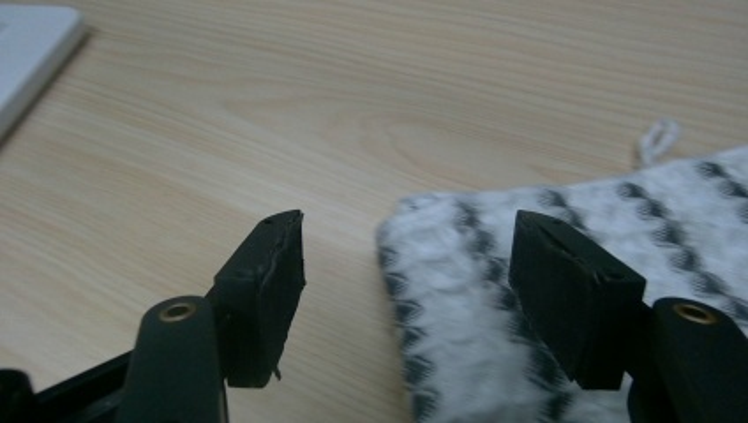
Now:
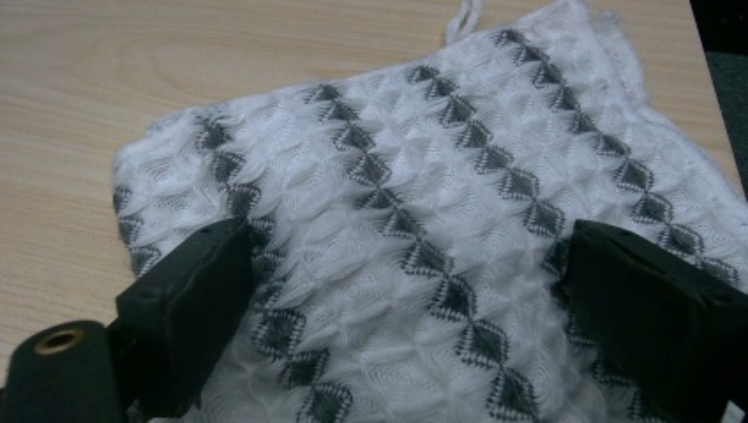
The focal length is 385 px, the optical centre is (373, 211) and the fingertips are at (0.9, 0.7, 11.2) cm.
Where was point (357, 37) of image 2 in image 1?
[562, 139]
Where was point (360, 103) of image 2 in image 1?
[584, 212]
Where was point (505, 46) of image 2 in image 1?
[710, 178]
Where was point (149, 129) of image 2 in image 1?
[403, 202]
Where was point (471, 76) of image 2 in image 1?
[681, 202]
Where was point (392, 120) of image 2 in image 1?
[614, 232]
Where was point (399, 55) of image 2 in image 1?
[600, 161]
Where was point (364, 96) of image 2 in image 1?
[586, 205]
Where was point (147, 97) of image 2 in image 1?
[391, 169]
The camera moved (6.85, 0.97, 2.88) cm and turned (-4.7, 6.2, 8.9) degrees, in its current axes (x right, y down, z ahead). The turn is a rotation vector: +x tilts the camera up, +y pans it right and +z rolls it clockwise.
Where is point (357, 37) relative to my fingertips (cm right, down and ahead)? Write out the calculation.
Same point in image 1: (562, 139)
Lens distortion: small
With the camera's turn undone = (562, 139) rotated by (4.7, -6.2, -8.9) degrees = (501, 85)
Disparity in x = 501 - 357 = 144 px
Pixels from centre = 501 - 373 = 128 px
Depth = (focal length · move right - pixels from centre · move ahead) / disparity = (385 · 6.85 - 128 · 2.88) / 144 = (2637.25 - 368.64) / 144 = 2268.61 / 144 = 15.8 cm
Right of the camera = (x - centre x) · depth / focal length = (357 - 373) · 15.8 / 385 = -0.7 cm
Down from the camera = (y - centre y) · depth / focal length = (37 - 211) · 15.8 / 385 = -7.1 cm
Offset = (right, down, depth) - fingertips = (-0.7, -7.1, 15.8) - (0.9, 0.7, 11.2) = (-1.6, -7.8, 4.6) cm
Between the fingers? no
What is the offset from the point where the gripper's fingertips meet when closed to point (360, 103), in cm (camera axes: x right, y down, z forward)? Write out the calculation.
Same point in image 1: (584, 212)
Lens distortion: small
With the camera's turn undone = (584, 212) rotated by (4.7, -6.2, -8.9) degrees = (529, 153)
Disparity in x = 529 - 360 = 169 px
Pixels from centre = 529 - 373 = 156 px
Depth = (focal length · move right - pixels from centre · move ahead) / disparity = (385 · 6.85 - 156 · 2.88) / 169 = (2637.25 - 449.28) / 169 = 2187.97 / 169 = 12.9 cm
Right of the camera = (x - centre x) · depth / focal length = (360 - 373) · 12.9 / 385 = -0.4 cm
Down from the camera = (y - centre y) · depth / focal length = (103 - 211) · 12.9 / 385 = -3.6 cm
Offset = (right, down, depth) - fingertips = (-0.4, -3.6, 12.9) - (0.9, 0.7, 11.2) = (-1.3, -4.3, 1.7) cm
Between the fingers? no
